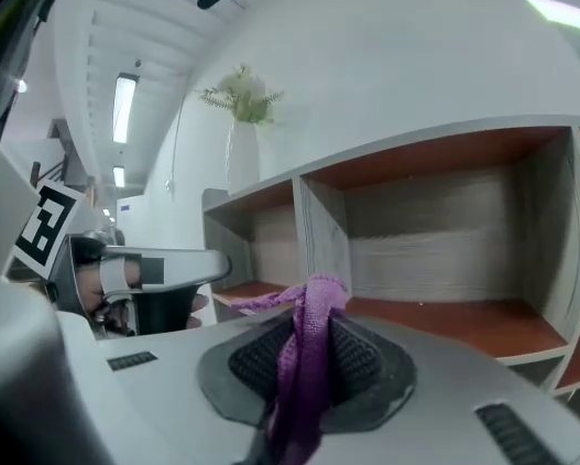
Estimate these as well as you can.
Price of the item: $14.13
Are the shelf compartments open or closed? The shelf compartments are open at the front.
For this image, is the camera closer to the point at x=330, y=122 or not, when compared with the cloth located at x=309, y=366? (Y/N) N
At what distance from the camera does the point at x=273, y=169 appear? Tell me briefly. Looks like 416mm.
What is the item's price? $14.13
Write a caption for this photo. A gripper holds a purple cloth in front of a wall shelf.
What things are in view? Gripper, purple cloth, shelf, vase with plant, ceiling lights, black-and-white marker, hand
